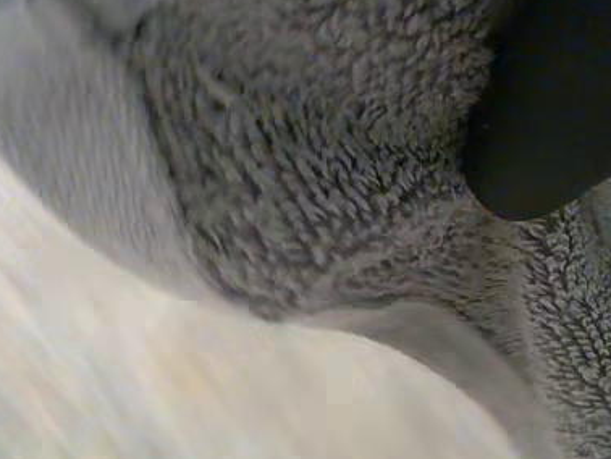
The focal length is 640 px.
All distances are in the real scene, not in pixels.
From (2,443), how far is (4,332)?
0.269 ft

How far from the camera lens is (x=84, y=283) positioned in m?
0.495

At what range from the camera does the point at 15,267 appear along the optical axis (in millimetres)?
494

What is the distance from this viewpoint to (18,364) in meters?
0.490

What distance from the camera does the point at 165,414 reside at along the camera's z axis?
1.611ft

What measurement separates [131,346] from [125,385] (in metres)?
0.029

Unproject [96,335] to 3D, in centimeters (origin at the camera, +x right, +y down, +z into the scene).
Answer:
(-15.8, 8.0, 49.4)

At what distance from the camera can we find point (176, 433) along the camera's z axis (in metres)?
0.489

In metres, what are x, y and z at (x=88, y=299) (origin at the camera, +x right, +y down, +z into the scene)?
(-0.164, 0.053, 0.495)

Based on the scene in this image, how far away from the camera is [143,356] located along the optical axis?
1.621ft

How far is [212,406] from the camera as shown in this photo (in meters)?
0.492

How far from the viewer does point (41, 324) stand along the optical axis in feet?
1.616

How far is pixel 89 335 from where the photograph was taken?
49.3 cm

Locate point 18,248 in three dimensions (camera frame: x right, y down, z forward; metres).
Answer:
(-0.216, 0.014, 0.496)
